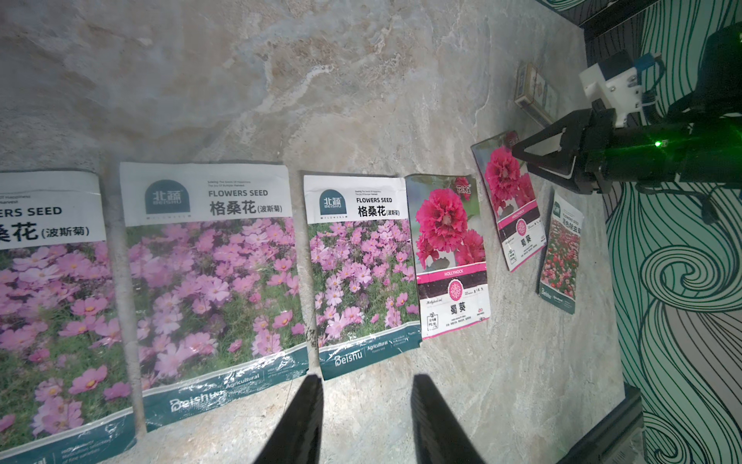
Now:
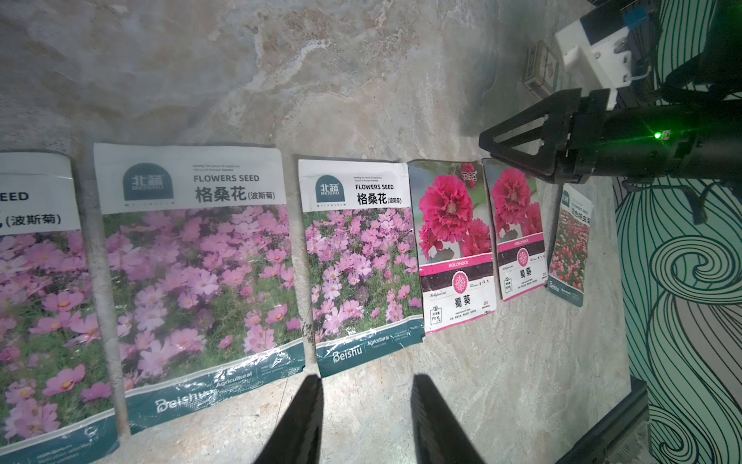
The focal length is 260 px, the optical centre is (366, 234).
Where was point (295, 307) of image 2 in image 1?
[299, 313]
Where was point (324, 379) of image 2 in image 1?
[325, 381]
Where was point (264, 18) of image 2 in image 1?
[273, 47]
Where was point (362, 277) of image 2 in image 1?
[362, 285]
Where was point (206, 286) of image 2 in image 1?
[218, 293]
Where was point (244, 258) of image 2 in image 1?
[253, 267]
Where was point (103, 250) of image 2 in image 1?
[125, 259]
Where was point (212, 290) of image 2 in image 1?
[224, 296]
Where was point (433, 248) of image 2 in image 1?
[429, 258]
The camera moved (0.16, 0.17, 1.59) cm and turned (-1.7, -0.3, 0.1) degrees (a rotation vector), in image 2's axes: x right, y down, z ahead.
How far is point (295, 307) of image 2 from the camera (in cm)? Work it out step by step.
Match in image 1: (299, 313)
Lens distortion: small
With the camera's turn undone = (299, 313) rotated by (1.7, 0.3, -0.1) degrees = (301, 305)
Parallax in x = 301 − 295 = 6 px, too small to triangulate
Depth ≈ 21.2 cm
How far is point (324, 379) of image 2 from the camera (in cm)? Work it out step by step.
Match in image 1: (325, 381)
Lens distortion: small, but non-square pixels can throw off triangulation
Depth ≈ 22.2 cm
